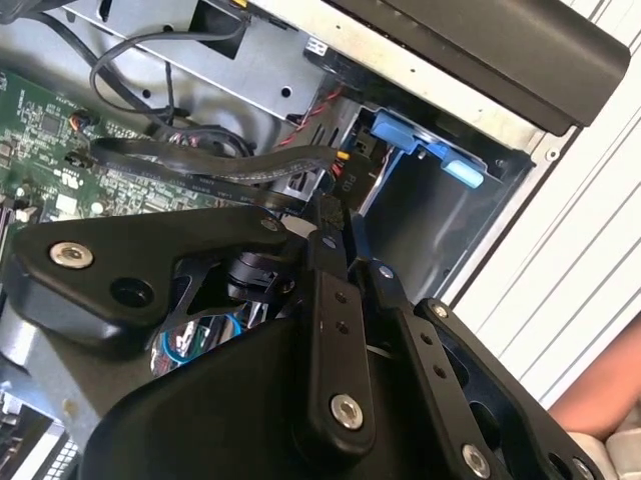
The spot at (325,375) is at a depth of 69 mm.
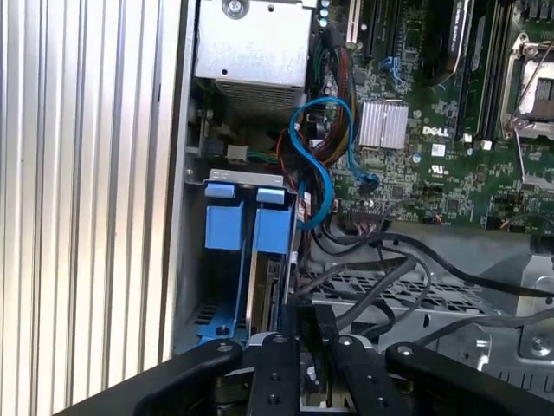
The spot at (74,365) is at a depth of 381 mm.
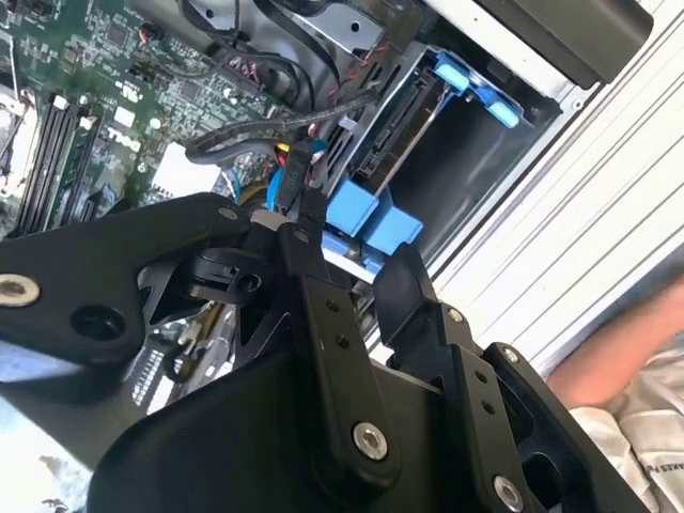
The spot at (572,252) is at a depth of 424 mm.
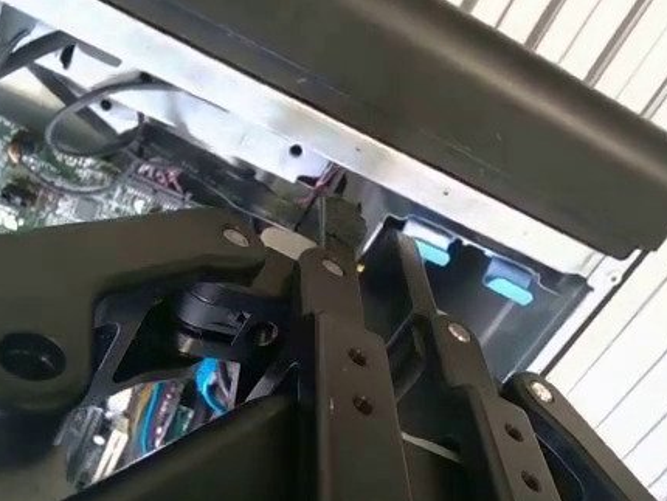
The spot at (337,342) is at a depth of 95 mm.
